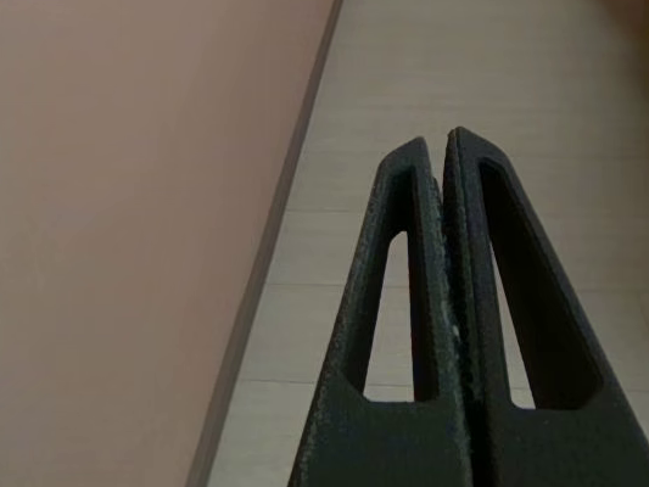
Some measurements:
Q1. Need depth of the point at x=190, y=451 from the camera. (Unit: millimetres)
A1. 881

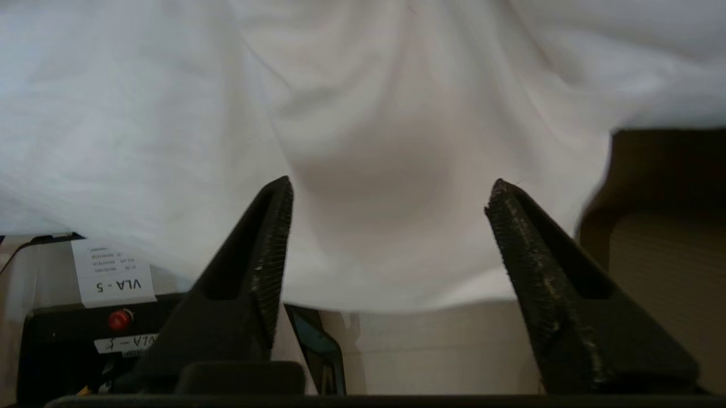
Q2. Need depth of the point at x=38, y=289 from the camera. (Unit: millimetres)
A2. 530

